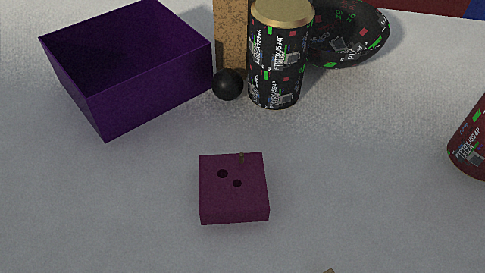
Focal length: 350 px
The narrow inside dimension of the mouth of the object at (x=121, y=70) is 13.0cm.
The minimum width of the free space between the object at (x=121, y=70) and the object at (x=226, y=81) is 0.5cm.
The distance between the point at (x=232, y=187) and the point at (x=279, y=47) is 14.9cm.
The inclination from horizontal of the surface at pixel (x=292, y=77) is 90 degrees.
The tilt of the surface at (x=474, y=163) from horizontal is 90 degrees.
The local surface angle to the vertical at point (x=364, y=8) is 13 degrees.
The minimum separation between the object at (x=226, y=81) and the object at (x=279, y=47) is 0.6cm.
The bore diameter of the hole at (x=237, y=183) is 0.9cm.
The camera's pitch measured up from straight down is 40 degrees.
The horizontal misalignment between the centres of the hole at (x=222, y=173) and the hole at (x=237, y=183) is 1.8cm.
